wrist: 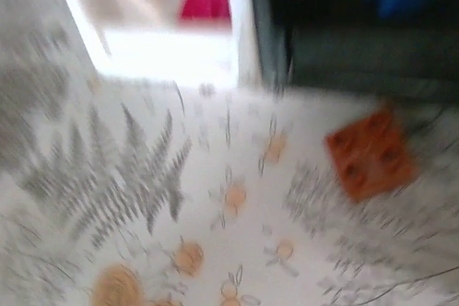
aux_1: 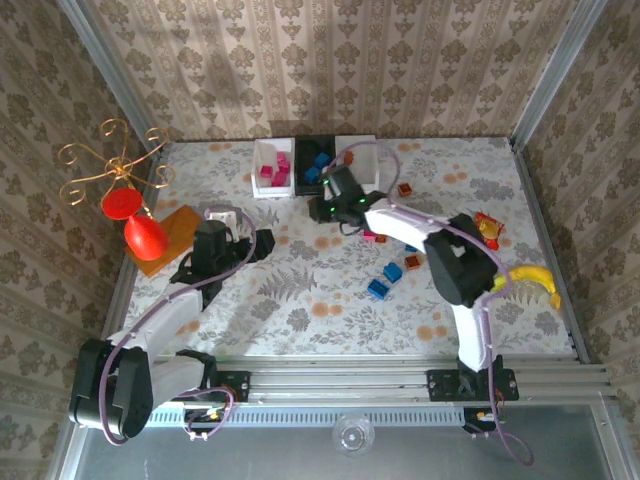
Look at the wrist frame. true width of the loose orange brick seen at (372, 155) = 0.03 metres
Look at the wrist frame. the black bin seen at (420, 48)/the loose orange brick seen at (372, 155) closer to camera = the black bin
